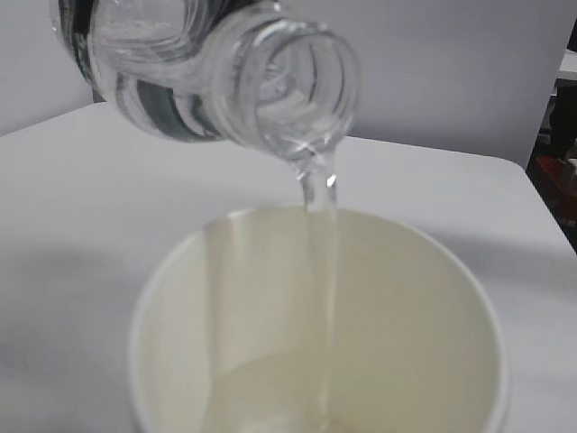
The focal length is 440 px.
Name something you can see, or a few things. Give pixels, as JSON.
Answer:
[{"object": "cup", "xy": [181, 299]}]

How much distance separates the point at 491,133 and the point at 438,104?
0.084m

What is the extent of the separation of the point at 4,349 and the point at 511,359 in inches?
11.21

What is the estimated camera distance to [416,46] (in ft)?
1.856

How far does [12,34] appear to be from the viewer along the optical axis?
499 mm

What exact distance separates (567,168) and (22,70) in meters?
1.546

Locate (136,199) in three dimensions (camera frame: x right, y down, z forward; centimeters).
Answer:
(-13.7, -0.2, 40.1)

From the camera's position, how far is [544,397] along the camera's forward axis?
0.238m

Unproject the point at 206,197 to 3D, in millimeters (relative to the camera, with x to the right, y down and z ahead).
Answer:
(-77, -5, 414)

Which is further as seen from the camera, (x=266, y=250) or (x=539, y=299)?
(x=539, y=299)

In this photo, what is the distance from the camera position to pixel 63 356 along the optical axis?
0.792ft

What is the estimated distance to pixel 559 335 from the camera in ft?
0.923

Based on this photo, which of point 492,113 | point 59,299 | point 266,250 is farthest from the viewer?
point 492,113

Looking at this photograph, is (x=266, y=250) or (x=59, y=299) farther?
(x=59, y=299)

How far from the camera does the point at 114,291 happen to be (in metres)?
0.290

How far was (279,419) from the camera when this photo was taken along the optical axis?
20.4cm

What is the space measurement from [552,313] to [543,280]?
3.8 centimetres

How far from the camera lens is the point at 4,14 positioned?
1.591 ft
